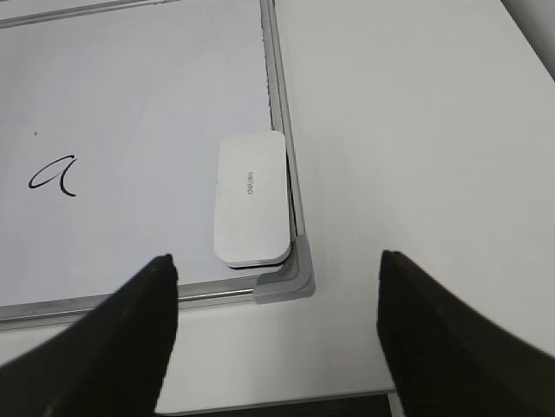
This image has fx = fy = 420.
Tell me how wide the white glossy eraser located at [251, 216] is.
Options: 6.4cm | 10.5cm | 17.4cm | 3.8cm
6.4cm
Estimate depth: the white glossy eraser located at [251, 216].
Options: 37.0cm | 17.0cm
37.0cm
